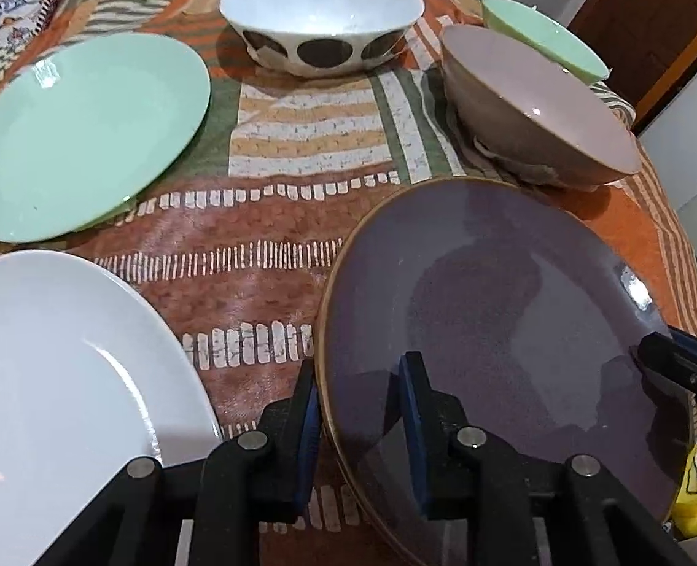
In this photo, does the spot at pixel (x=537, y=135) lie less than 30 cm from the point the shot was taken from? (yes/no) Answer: Yes.
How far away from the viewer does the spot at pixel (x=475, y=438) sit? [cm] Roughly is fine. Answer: 8 cm.
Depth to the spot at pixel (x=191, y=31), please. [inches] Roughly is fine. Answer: 9 in.
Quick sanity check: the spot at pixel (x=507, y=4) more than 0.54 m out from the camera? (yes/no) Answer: No.
